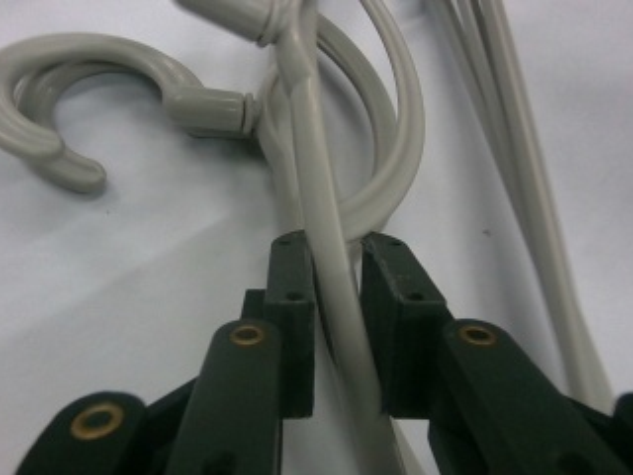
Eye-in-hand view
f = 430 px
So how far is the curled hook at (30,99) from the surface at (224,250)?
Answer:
3.3 inches.
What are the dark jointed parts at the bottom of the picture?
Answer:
The gripper's fingers
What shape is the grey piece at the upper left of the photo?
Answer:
It is curved like a hook.
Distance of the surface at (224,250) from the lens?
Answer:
5.5 inches.
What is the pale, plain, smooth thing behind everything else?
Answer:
It is a white surface that the objects are lying on.
